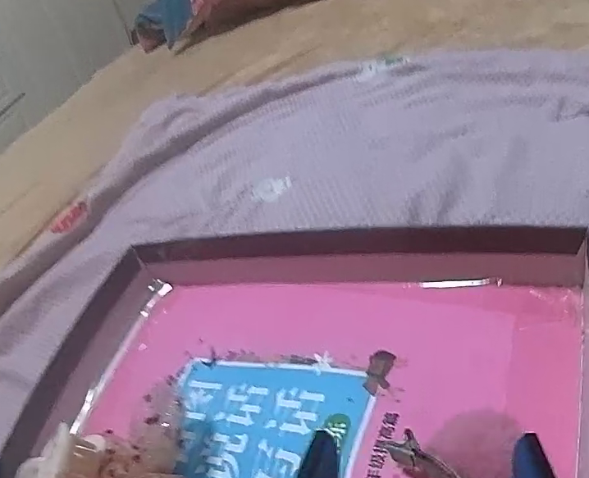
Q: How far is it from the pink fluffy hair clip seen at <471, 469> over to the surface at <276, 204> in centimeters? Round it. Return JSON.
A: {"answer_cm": 26}
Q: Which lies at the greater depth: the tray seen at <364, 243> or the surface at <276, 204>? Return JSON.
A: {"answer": "surface at <276, 204>"}
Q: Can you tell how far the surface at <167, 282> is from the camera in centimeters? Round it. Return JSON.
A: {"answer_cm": 36}
